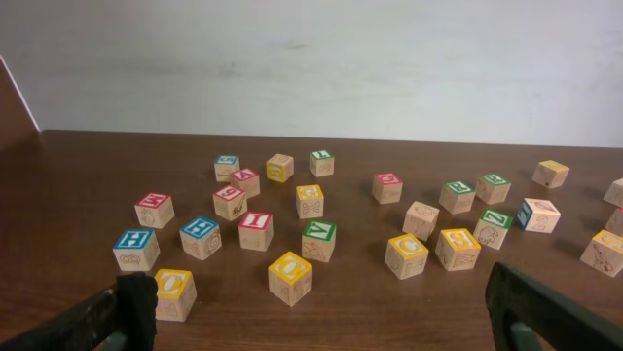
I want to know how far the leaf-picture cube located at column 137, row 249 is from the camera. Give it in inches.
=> 12.1 inches
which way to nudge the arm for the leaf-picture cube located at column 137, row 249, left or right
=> left
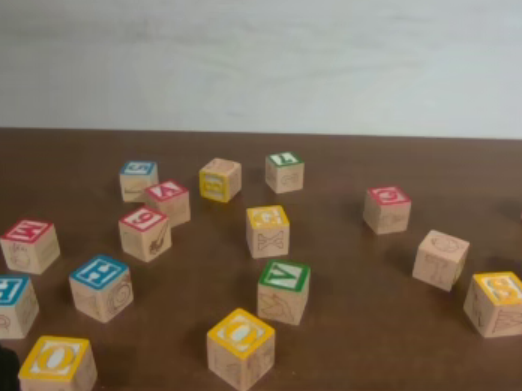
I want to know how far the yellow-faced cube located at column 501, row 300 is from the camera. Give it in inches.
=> 12.7 inches
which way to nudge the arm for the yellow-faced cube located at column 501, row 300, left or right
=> right
